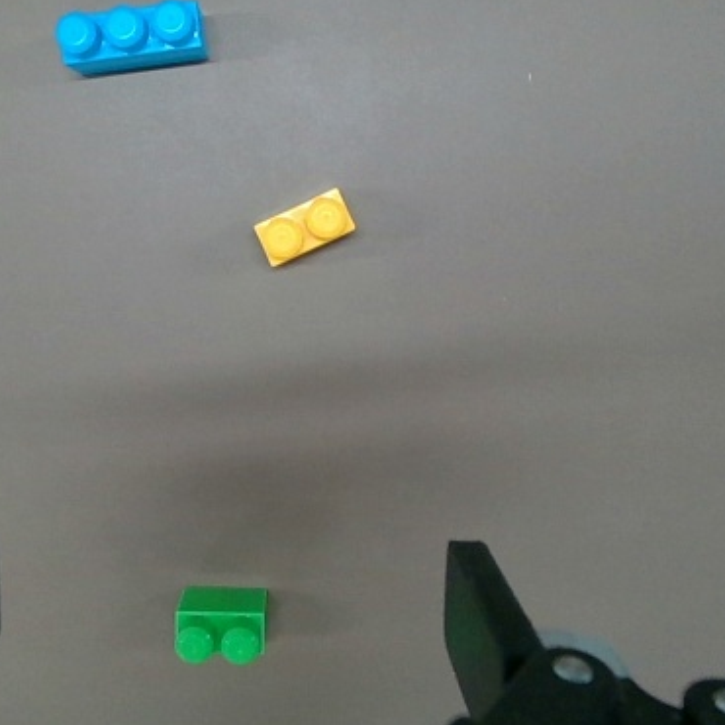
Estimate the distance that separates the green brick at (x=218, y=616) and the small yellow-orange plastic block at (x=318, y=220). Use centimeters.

28.5 centimeters

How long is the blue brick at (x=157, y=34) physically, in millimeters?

94 millimeters

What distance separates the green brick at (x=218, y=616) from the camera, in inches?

20.9 inches

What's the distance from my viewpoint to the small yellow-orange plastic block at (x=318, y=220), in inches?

19.8 inches

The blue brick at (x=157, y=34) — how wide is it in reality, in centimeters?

4.4 centimeters

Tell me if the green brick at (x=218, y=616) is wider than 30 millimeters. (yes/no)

yes

